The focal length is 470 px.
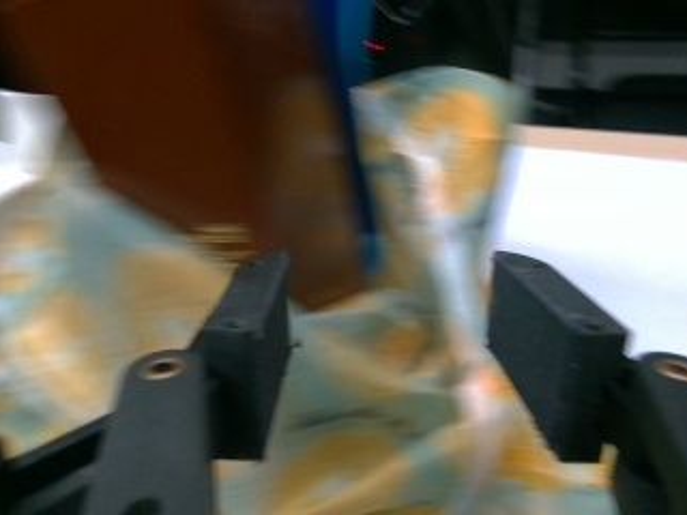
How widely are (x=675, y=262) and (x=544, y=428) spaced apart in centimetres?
26.0

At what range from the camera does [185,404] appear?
2.34 inches

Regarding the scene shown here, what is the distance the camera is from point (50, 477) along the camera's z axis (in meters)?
0.062

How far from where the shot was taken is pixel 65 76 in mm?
116

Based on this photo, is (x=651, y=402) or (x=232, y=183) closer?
(x=651, y=402)

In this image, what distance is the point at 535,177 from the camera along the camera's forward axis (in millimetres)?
372

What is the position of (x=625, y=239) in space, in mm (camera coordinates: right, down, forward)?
(184, -12, 299)

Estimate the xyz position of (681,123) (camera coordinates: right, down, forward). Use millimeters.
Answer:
(630, -250, 855)

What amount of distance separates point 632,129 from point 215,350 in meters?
1.008

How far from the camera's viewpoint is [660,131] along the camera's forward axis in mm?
846

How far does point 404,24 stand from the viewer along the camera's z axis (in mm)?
1657

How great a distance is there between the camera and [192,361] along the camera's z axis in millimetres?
68

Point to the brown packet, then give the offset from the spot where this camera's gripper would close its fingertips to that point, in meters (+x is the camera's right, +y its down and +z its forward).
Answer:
(174,119), offset (-0.052, -0.043, 0.005)

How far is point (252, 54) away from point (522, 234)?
25.0cm

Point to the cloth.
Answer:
(378, 428)

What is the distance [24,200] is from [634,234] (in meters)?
0.396

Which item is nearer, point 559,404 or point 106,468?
point 106,468

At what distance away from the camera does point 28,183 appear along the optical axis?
300mm

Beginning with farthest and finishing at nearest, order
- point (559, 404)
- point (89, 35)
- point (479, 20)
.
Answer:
point (479, 20) → point (89, 35) → point (559, 404)
